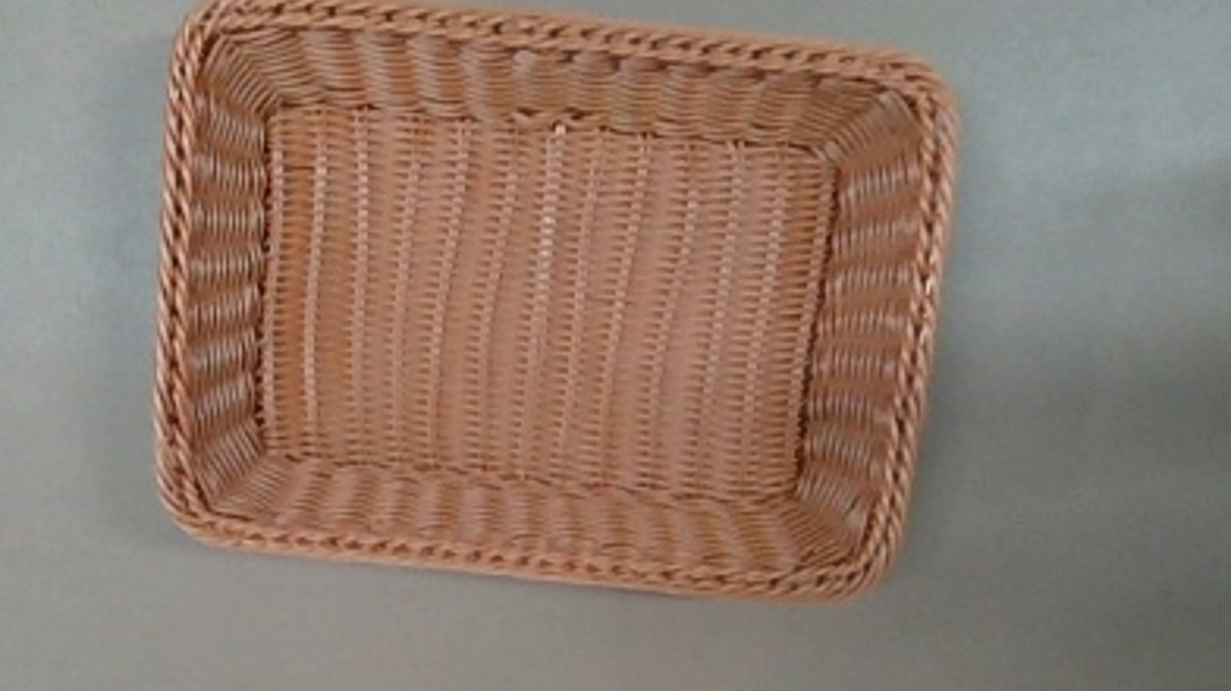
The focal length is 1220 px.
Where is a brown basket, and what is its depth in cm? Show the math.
Position in the image: (538, 293)
Edges: (161, 257), (930, 334)
Span in the image = √((930 − 161)² + (334 − 257)²) = 773 px
Real span ≈ 34.5 cm
Distance from the camera = focal length × real span ÷ span in the image = 1220 × 34.5 ÷ 773 = 54.5 cm
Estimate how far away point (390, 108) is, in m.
0.586
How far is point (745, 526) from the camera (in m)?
0.603
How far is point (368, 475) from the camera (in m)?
0.615
